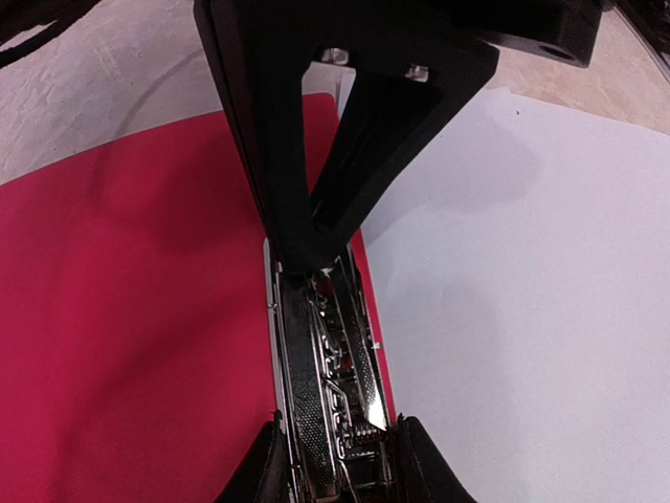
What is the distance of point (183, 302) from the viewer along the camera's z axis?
11.8cm

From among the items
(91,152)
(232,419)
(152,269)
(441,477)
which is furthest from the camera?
(91,152)

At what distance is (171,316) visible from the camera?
0.115m

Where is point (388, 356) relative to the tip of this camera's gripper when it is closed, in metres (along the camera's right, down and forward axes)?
(0.015, -0.019, 0.015)

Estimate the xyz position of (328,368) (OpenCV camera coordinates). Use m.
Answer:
(-0.002, 0.033, 0.101)

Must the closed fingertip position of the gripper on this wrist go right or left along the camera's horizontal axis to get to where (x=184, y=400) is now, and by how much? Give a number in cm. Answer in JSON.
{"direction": "left", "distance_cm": 4.9}

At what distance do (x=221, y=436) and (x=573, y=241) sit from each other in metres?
0.140

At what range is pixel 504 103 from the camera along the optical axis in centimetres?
15.3

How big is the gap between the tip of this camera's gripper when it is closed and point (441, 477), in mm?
37

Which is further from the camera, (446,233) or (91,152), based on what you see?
(91,152)

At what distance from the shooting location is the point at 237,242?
0.126m

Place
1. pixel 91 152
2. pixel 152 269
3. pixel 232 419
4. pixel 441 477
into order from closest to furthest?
pixel 441 477, pixel 232 419, pixel 152 269, pixel 91 152

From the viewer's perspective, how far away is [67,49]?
0.708ft

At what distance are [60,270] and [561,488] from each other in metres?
0.203

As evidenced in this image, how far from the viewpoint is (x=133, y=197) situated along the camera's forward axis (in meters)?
0.137

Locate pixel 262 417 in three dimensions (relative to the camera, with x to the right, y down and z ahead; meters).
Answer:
(-0.022, 0.049, 0.101)

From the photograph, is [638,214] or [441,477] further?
[638,214]

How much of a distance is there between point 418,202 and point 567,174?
0.071m

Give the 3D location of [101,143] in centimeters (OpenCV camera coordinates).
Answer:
(-12.1, -5.6, 15.9)

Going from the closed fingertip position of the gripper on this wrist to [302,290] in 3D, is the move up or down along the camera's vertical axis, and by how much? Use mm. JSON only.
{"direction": "up", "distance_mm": 39}

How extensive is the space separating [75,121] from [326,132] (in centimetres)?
15.3

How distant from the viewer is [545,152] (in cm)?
14.0

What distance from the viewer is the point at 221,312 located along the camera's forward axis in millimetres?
116

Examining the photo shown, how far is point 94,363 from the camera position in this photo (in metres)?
0.109

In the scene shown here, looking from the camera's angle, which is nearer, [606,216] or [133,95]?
[606,216]

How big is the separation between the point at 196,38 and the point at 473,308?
0.705 ft

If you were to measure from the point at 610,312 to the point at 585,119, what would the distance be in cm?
10.0
